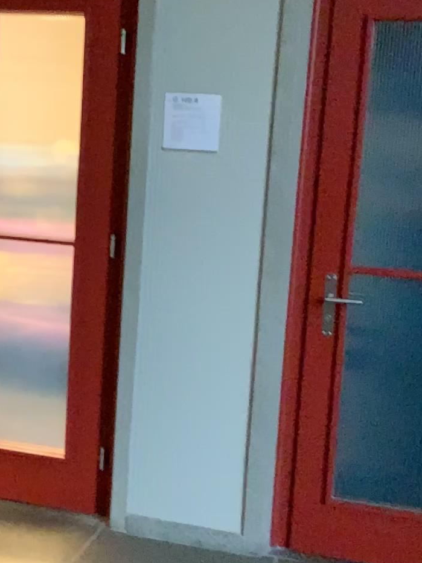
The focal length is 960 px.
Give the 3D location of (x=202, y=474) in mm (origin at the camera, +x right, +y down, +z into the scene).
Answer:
(-32, 732, 3680)

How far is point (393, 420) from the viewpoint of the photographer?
11.7 feet

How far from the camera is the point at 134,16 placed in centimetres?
353

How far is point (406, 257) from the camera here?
11.5 ft

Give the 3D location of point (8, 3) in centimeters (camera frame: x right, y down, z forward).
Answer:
(-78, -107, 365)

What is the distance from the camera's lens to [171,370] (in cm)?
365

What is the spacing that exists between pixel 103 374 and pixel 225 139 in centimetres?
105

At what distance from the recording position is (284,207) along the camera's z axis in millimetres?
3519

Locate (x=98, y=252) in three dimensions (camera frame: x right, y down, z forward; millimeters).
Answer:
(-437, -113, 3731)

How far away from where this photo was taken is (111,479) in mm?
3786

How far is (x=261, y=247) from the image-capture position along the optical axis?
3.52 m

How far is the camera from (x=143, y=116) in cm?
356

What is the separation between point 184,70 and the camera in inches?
137
